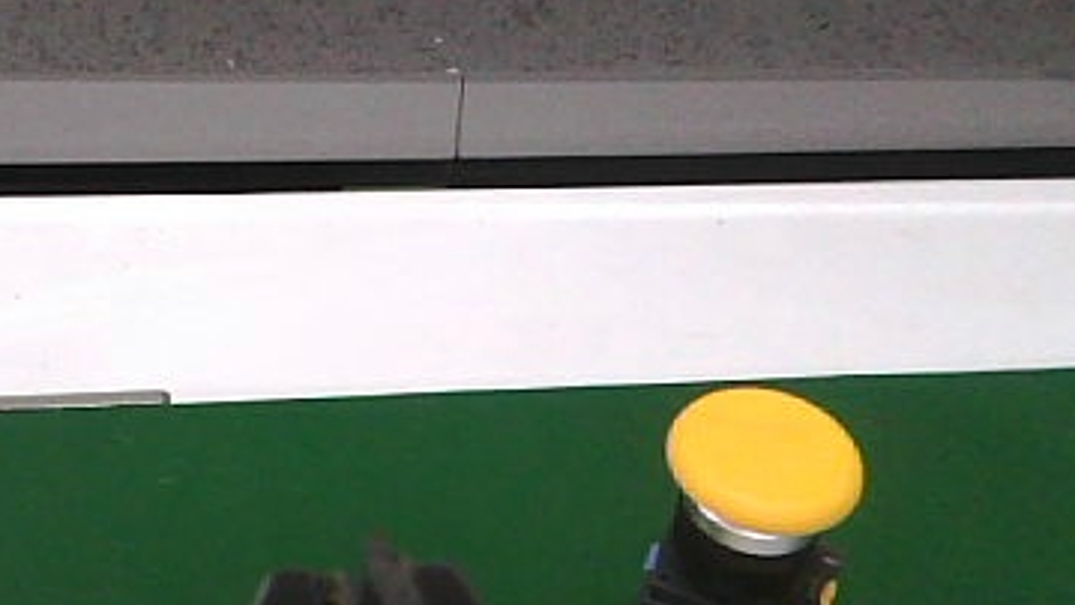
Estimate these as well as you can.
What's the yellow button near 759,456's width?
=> roughly 3.9 centimeters
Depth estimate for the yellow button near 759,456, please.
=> roughly 30.3 centimeters
